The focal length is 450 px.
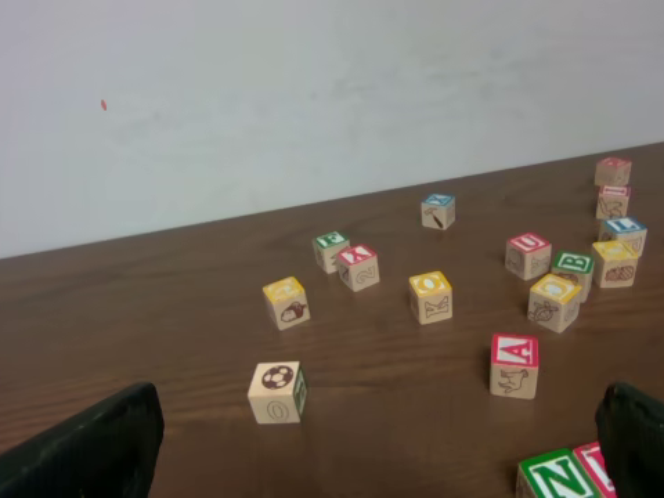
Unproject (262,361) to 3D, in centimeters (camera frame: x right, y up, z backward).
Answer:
(-5.6, -9.1, -37.1)

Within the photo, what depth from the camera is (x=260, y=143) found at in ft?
1.944

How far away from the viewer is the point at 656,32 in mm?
569

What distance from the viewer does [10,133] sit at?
0.561m

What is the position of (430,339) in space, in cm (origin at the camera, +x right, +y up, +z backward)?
(8.1, -7.4, -36.0)

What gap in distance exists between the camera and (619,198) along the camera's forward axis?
1.486 ft

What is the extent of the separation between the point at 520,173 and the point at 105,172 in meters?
0.553

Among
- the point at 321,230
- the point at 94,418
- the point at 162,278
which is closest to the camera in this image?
the point at 94,418

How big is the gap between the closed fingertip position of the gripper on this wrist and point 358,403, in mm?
235

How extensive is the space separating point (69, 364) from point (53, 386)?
0.082 feet

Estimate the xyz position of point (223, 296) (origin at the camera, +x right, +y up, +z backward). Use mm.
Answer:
(-108, -48, -464)

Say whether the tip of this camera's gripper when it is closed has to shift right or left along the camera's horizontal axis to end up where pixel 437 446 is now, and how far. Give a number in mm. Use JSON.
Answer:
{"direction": "right", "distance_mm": 58}

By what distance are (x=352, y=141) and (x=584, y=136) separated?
34.7 cm

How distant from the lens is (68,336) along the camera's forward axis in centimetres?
44.8

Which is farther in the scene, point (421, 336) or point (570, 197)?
point (570, 197)

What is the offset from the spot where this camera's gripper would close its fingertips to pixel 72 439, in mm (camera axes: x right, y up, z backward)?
(-51, 3, 17)

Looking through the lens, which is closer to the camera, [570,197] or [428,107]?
[570,197]

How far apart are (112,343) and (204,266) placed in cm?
13.2

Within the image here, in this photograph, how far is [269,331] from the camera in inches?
15.92

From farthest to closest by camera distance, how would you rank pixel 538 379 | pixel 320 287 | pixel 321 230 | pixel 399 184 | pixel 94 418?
pixel 399 184
pixel 321 230
pixel 320 287
pixel 538 379
pixel 94 418

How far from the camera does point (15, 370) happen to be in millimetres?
417

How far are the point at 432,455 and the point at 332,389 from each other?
89 mm

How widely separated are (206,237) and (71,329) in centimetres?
18.8

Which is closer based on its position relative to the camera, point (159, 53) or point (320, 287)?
point (320, 287)

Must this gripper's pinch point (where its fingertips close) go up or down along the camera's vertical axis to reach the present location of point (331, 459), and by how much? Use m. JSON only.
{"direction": "down", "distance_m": 0.098}

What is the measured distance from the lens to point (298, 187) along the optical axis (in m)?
0.626

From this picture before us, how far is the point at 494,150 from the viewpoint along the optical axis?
627mm
